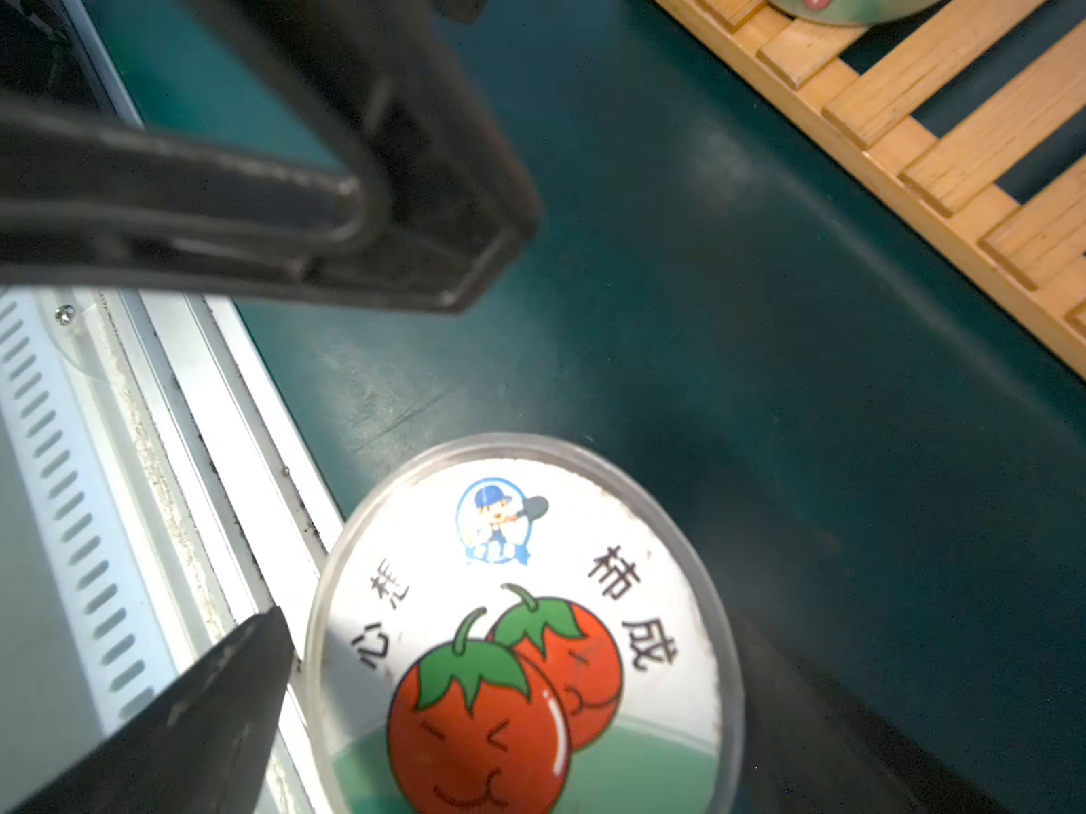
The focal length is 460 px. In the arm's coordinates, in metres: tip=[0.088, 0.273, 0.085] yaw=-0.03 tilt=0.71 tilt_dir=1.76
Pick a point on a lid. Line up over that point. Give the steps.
Lid: at (525, 676)
Where the gripper would land: (496, 642)
Error right in the picture ≈ 0.007 m
Error up in the picture ≈ -0.002 m
Picture right, in the arm's axes = (cos(yaw), sin(yaw)) = (cos(-0.03), sin(-0.03)) = (1.000, -0.030)
Picture up, in the arm's axes = (-sin(yaw), cos(yaw)) = (0.030, 1.000)
Move = error right * picture right + error up * picture up = 0.007 * (1.000, -0.030) + (-0.002) * (0.030, 1.000) = (0.007, -0.002) m
New position = tip + move = (0.088, 0.273) + (0.007, -0.002) = (0.095, 0.271) m
Length of the move = sqrt(0.007^2 + (-0.002)^2) = 0.007 m
Lined up to begin with (within 0.02 m)? 0.007 < 0.02, so yes
